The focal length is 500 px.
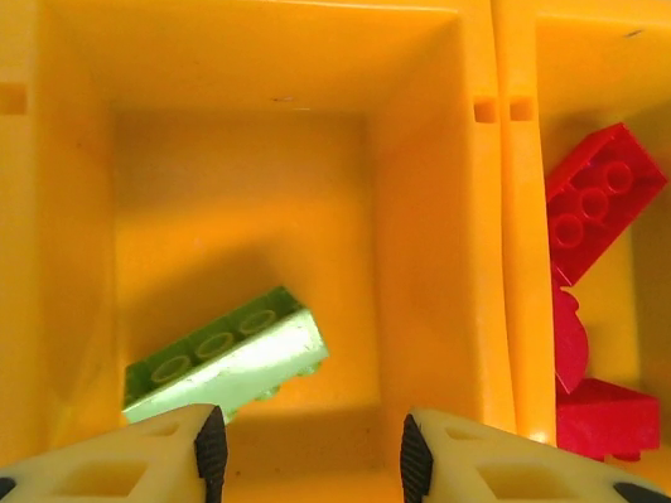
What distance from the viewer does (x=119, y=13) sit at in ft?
0.39

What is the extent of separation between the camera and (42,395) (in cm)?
10.4

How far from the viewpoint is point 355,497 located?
0.17 m

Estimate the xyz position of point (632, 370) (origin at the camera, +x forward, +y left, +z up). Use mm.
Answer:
(224, -131, -52)

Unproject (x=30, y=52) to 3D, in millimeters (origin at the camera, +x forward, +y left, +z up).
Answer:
(106, 68, 44)

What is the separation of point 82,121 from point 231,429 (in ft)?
0.39

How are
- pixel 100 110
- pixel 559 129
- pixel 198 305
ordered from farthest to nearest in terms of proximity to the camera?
pixel 559 129
pixel 198 305
pixel 100 110

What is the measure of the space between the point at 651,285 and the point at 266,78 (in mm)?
183

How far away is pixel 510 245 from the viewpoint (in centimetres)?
12.9

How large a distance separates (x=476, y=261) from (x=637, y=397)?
112 mm

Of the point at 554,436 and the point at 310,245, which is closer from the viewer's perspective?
the point at 554,436

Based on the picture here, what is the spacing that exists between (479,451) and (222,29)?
0.377ft

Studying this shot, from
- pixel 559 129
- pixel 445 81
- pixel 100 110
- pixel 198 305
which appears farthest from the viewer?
pixel 559 129

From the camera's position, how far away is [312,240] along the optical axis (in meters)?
0.19

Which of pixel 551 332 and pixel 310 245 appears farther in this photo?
pixel 310 245

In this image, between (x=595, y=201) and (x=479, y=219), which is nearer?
(x=479, y=219)

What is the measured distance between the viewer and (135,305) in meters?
0.18

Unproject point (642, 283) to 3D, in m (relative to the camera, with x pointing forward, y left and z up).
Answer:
(0.222, -0.134, -0.014)

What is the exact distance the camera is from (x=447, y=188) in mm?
139

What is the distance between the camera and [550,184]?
0.663 ft

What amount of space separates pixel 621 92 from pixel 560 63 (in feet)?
0.15

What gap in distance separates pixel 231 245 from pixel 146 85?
0.208 feet

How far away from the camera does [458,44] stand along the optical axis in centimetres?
13.1
